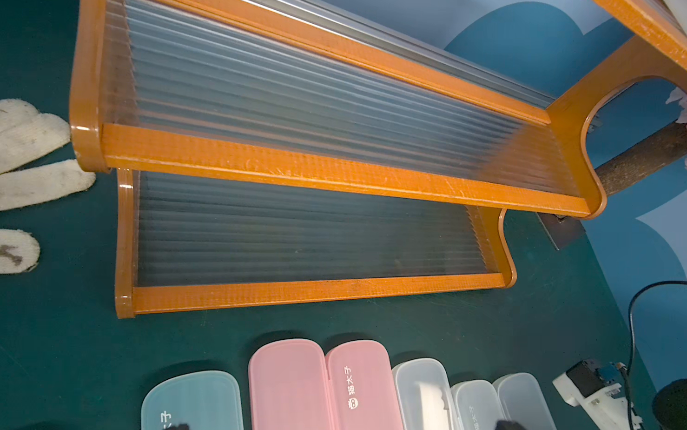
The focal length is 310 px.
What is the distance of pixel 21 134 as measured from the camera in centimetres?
27.8

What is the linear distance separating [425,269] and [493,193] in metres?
0.15

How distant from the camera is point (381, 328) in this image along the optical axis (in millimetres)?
359

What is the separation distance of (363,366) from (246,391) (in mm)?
119

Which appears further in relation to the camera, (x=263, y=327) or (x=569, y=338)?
(x=569, y=338)

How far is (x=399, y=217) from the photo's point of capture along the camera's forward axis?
0.43 meters

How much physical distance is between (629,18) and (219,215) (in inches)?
13.33

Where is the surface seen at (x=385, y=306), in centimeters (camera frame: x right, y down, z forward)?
(5.1, 10.7, 37.3)

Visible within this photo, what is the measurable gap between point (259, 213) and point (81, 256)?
15.6cm

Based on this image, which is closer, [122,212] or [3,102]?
[122,212]

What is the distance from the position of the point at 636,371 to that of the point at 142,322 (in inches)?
31.44

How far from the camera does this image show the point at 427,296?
1.338 feet

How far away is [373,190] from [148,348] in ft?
0.73

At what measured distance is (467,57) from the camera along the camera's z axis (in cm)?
55.9

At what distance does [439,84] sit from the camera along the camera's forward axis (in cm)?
32.6

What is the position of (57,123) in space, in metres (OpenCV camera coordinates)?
(-0.263, -0.077, 0.296)

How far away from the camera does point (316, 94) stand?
0.823 ft

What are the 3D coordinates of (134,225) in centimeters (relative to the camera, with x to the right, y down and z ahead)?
(-17.1, 0.9, 25.6)

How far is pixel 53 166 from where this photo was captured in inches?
10.97

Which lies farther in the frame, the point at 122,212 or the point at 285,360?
the point at 285,360

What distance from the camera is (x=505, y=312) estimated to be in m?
0.46

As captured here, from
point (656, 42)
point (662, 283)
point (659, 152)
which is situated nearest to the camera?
point (656, 42)

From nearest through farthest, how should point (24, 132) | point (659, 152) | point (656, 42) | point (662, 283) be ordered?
point (656, 42) < point (24, 132) < point (659, 152) < point (662, 283)
